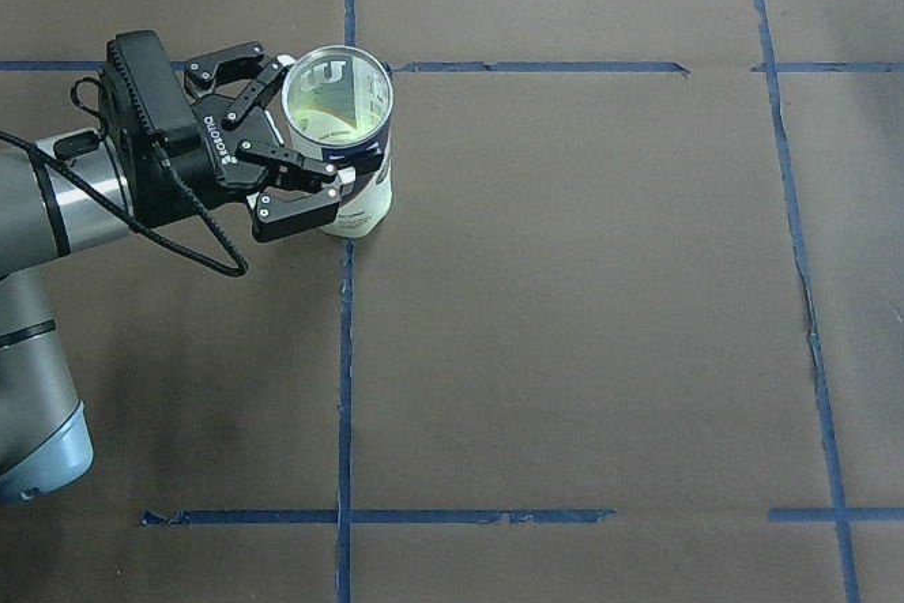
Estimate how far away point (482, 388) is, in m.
0.793
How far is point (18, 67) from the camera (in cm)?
89.4
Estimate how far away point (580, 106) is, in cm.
89.0
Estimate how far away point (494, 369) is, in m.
0.797
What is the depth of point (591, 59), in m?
0.899
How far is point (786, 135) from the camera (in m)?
0.874
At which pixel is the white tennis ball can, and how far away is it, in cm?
(339, 100), 74.0 cm
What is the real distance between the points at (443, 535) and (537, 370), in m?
0.153
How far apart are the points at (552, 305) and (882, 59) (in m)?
0.406
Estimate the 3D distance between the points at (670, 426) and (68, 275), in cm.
52.4
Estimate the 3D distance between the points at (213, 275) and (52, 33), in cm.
29.0
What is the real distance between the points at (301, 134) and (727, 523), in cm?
46.1
